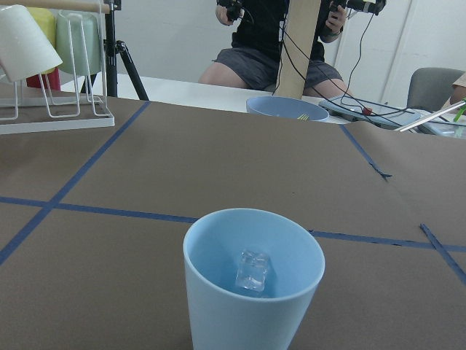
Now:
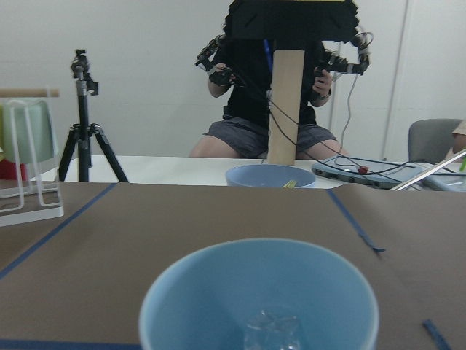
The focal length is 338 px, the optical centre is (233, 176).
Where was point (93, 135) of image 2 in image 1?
[119, 52]
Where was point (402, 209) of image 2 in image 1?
[405, 146]
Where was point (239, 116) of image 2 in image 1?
[249, 45]
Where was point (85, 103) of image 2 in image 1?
[112, 19]
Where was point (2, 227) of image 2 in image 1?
[64, 130]
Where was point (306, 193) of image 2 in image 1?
[322, 126]
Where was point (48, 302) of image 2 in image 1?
[132, 190]
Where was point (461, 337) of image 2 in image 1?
[445, 237]
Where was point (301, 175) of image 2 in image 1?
[313, 110]
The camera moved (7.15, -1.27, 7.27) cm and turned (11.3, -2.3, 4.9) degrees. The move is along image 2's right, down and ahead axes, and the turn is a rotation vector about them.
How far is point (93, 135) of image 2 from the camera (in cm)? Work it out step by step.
Same point in image 1: (119, 52)
Lens distortion: small
With the camera's turn undone = (119, 52) rotated by (-11.3, 2.3, -4.9) degrees = (132, 133)
Disparity in x = 132 − 93 = 39 px
Pixels from centre = 132 − 233 = -101 px
Depth = (focal length × move right − pixels from centre × move ahead) ÷ disparity = (338 × 7.15 − (-101) × 7.27) ÷ 39 = (2416.7 − (-734.27)) ÷ 39 = 3150.97 ÷ 39 = 80.8 cm
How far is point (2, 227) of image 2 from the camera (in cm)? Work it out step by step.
Same point in image 1: (64, 130)
Lens distortion: small
With the camera's turn undone = (64, 130) rotated by (-11.3, 2.3, -4.9) degrees = (81, 211)
Disparity in x = 81 − 2 = 79 px
Pixels from centre = 81 − 233 = -152 px
Depth = (focal length × move right − pixels from centre × move ahead) ÷ disparity = (338 × 7.15 − (-152) × 7.27) ÷ 79 = (2416.7 − (-1105.04)) ÷ 79 = 3521.74 ÷ 79 = 44.6 cm
